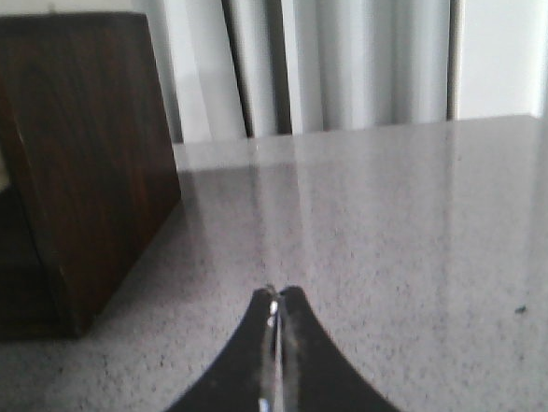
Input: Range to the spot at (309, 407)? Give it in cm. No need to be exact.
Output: 7
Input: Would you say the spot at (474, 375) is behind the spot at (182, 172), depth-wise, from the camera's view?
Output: nope
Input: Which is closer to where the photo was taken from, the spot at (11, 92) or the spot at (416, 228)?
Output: spot at (11, 92)
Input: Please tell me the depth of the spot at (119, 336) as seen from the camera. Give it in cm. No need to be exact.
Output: 31
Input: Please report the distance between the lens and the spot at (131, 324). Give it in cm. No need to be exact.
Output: 32
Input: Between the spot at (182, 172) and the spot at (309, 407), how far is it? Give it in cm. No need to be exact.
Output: 59
